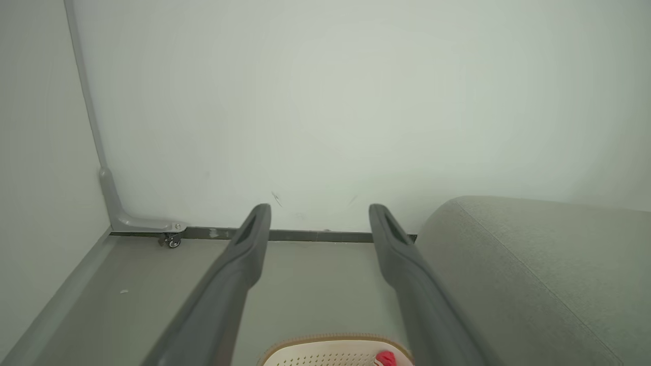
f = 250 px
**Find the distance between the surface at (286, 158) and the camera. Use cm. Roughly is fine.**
78 centimeters

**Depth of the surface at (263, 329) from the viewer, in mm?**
620 millimeters

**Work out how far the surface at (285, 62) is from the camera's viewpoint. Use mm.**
651 millimeters

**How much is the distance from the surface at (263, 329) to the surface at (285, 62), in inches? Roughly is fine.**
28 inches

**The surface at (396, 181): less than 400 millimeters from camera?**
no

